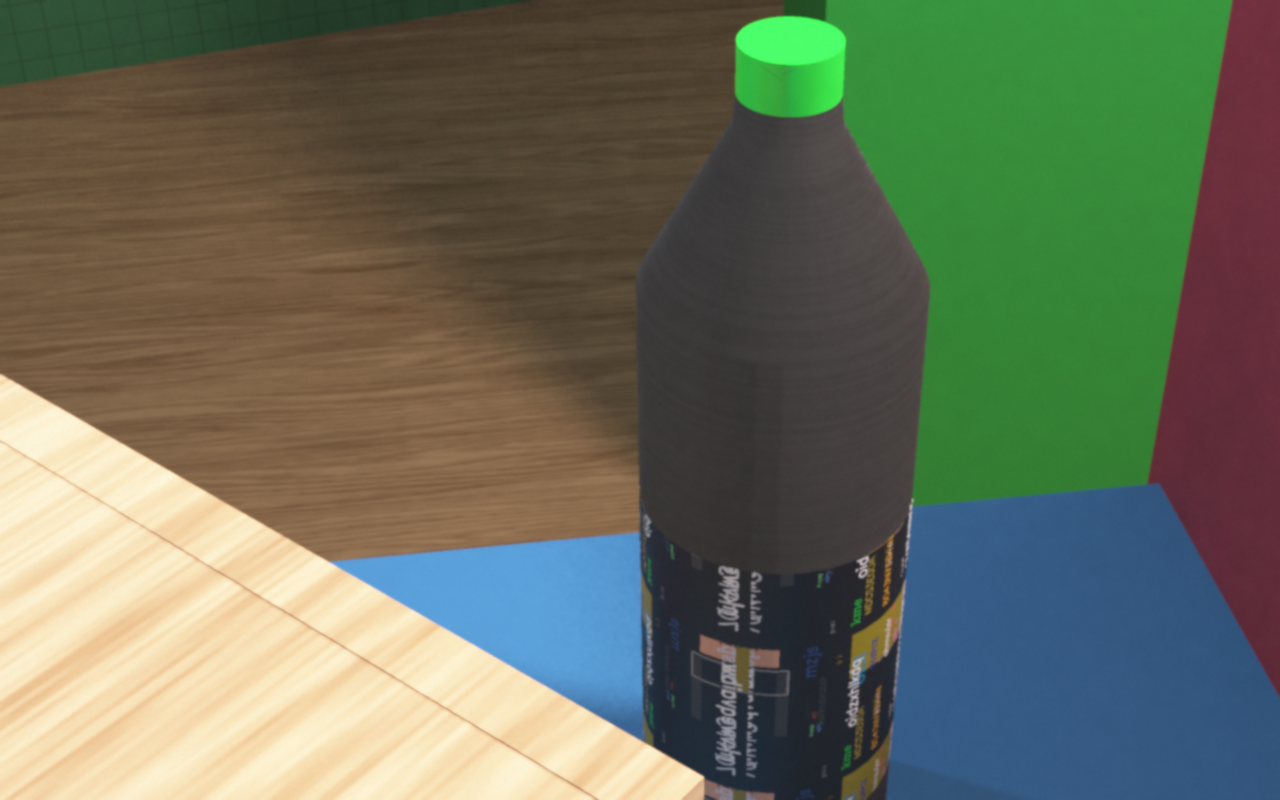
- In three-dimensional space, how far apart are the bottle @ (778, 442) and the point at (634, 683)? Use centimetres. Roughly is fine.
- 24 cm
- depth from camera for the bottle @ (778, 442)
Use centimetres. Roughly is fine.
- 57 cm
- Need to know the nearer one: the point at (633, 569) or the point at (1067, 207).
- the point at (633, 569)
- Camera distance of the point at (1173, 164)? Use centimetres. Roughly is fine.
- 171 cm
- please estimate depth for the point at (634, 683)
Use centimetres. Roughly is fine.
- 78 cm
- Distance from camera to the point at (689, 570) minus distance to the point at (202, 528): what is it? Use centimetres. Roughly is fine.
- 16 cm
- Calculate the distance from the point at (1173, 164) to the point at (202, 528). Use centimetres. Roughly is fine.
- 140 cm
